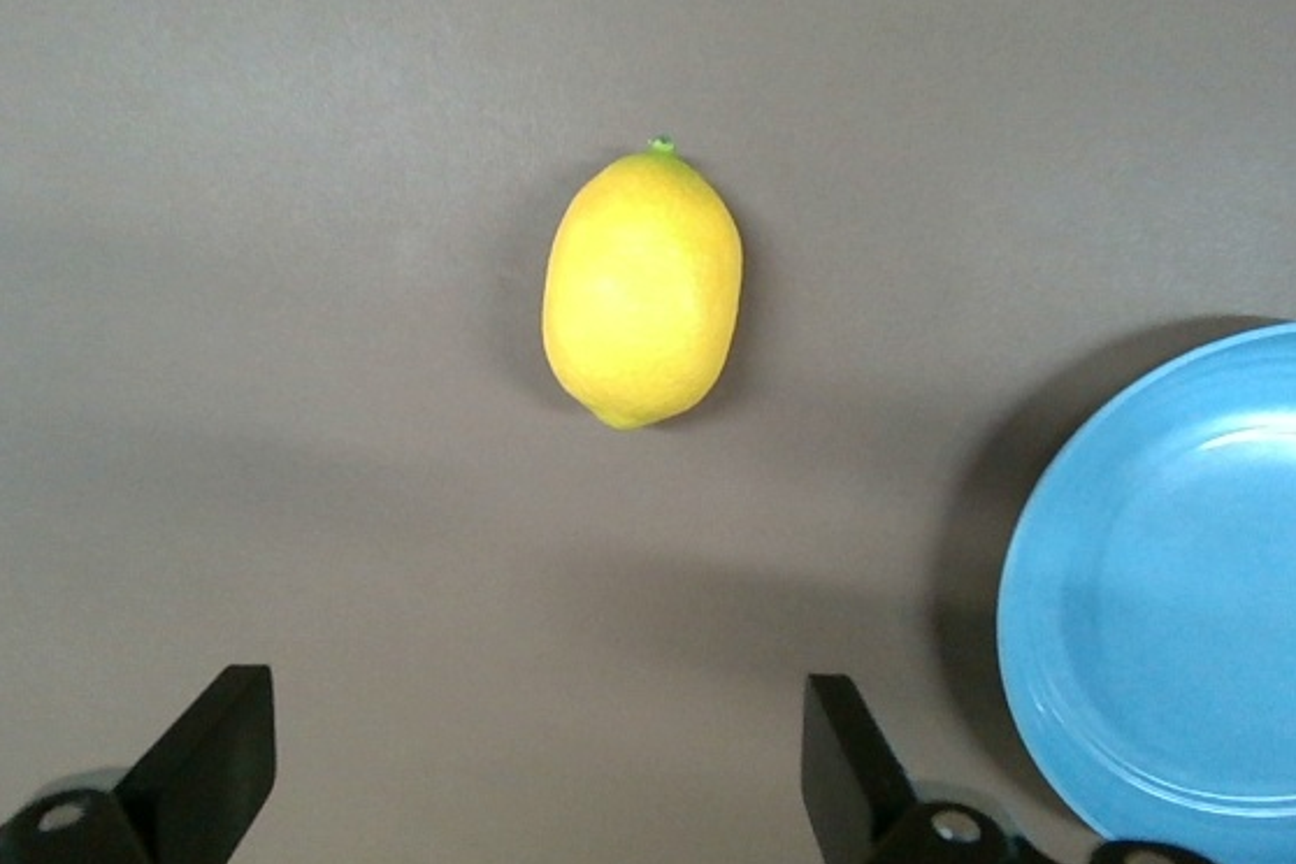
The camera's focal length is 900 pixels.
[request] Tell me if the lemon would slide into a 0.13 meters opening without touching the sides.
[reply] Yes.
[request] Please, the length of the lemon?
[reply] About 0.095 meters.
[request] What distance is the lemon from the camera at?
[reply] About 0.263 meters.
